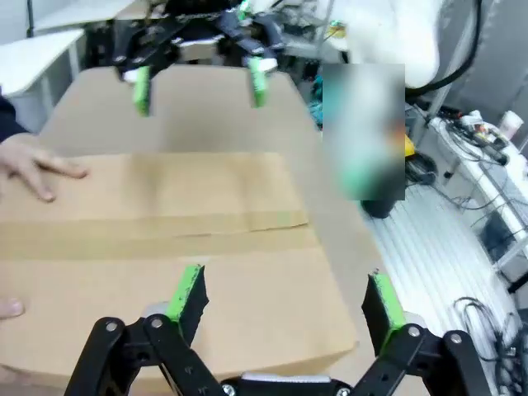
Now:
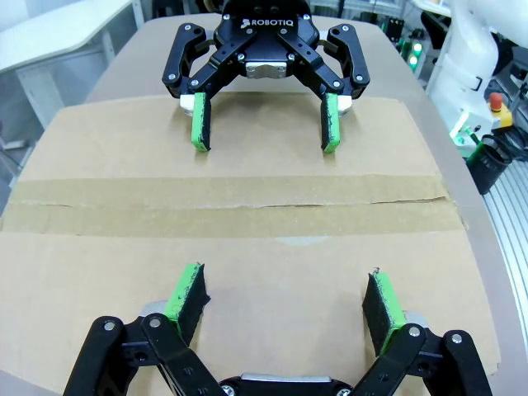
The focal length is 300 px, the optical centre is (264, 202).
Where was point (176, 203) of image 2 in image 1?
[113, 238]
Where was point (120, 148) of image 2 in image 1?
[70, 197]
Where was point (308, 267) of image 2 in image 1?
hidden
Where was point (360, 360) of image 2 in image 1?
[240, 336]
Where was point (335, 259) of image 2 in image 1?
[221, 272]
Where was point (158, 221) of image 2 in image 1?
[102, 251]
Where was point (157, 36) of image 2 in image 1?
[92, 88]
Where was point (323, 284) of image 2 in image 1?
[213, 288]
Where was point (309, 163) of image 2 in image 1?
[205, 207]
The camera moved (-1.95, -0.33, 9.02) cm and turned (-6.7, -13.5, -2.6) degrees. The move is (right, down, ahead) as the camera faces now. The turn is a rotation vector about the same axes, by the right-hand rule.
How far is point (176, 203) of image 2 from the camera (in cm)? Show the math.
Same point in image 1: (113, 238)
Lens distortion: too large to triangulate
Estimated depth ≈ 18.7 cm
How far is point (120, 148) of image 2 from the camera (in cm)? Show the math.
Same point in image 1: (70, 197)
Lens distortion: too large to triangulate
Estimated depth ≈ 21.6 cm
